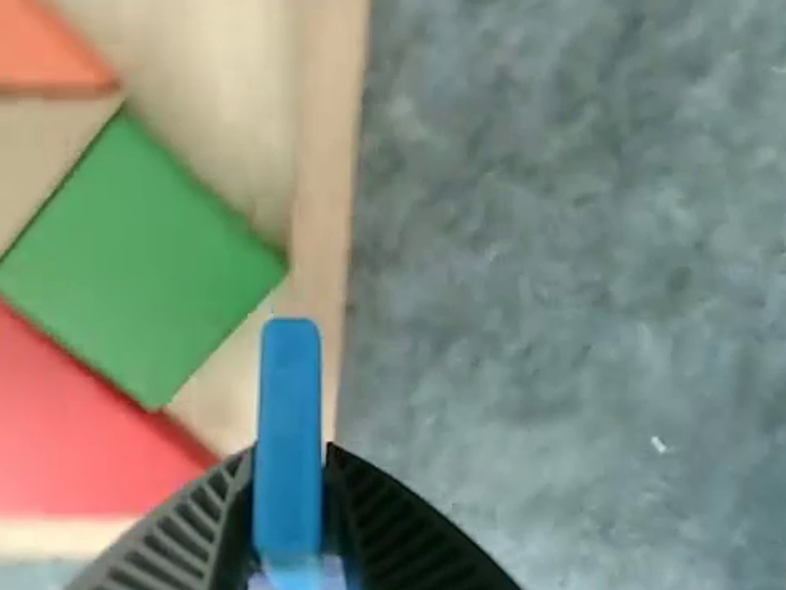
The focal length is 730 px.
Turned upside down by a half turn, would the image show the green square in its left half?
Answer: no
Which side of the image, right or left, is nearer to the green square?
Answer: left
